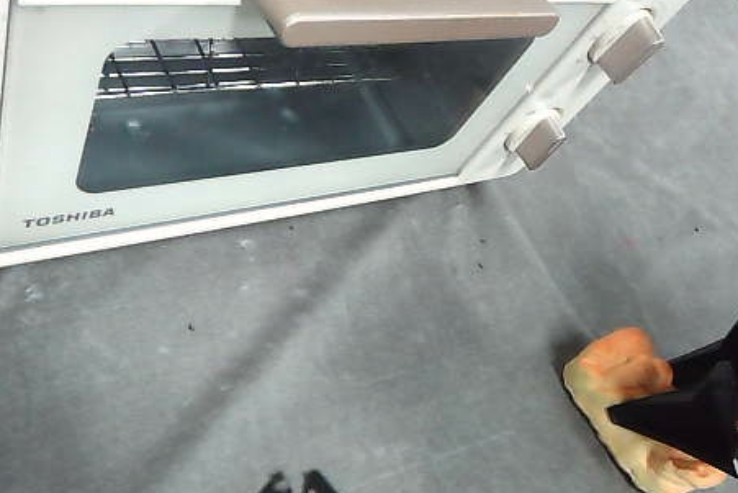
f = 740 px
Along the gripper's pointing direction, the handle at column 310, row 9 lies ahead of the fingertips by 6 inches.
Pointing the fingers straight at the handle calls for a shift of 0 inches right and 3 inches up.
